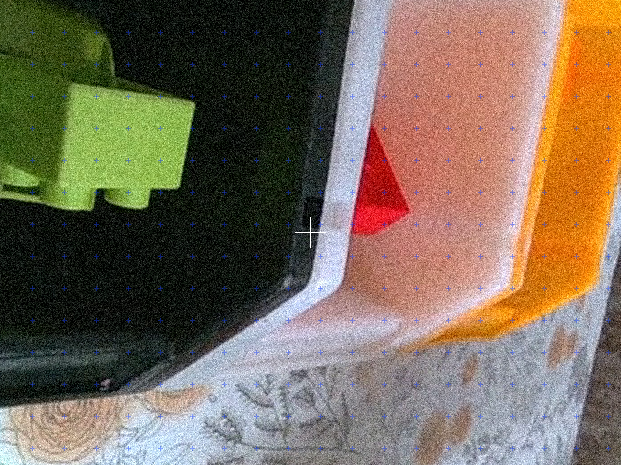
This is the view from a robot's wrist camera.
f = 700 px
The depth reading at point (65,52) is seventeen centimetres.
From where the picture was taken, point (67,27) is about seventeen centimetres away.
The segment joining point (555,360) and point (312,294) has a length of forty-eight centimetres.
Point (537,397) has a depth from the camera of fifty-six centimetres.
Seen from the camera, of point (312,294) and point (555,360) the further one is point (555,360).
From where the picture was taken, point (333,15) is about fifteen centimetres away.
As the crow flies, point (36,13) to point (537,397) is fifty-one centimetres.
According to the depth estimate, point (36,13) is sixteen centimetres from the camera.
